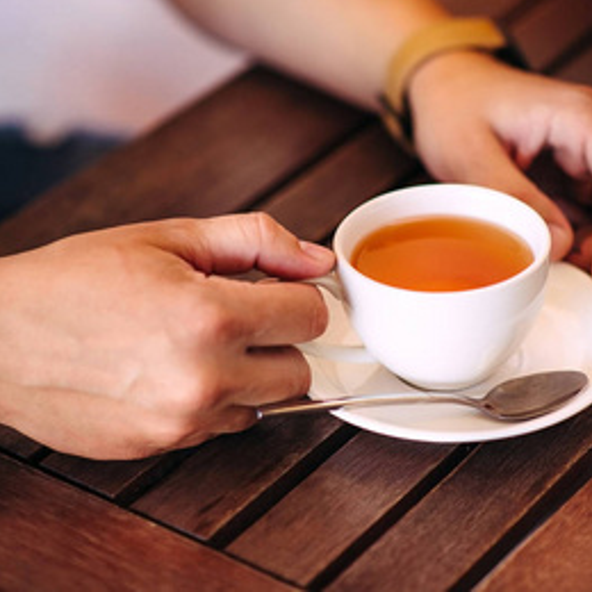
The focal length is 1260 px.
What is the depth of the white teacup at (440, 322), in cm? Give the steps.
Edges: (311, 281), (546, 280)
True size ≈ 14.0 cm
Size in pixels = √((546 - 311)² + (281 - 280)²) = 235 px
Distance = focal length · true size / size in pixels = 1260 · 14.0 / 235 = 75.1 cm
